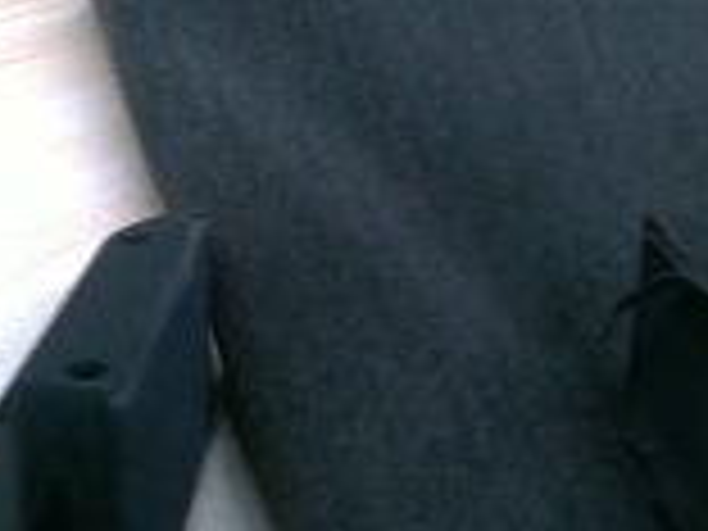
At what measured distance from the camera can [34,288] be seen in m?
0.115

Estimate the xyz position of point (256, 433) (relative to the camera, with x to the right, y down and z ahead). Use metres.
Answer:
(-0.009, 0.016, 0.094)

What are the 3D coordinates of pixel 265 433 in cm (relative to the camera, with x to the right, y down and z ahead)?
(-0.8, 1.6, 9.4)

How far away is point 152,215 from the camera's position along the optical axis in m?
0.107

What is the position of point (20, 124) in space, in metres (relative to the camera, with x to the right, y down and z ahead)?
(-0.044, -0.018, 0.127)

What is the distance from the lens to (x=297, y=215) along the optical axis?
11.2cm

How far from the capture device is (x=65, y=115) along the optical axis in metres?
0.127

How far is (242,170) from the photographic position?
4.51 inches

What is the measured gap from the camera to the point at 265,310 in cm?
10.2

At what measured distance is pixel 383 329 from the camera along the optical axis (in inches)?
4.11

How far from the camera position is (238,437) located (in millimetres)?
96

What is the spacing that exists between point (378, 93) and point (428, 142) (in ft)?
0.035

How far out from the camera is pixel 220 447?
95 mm
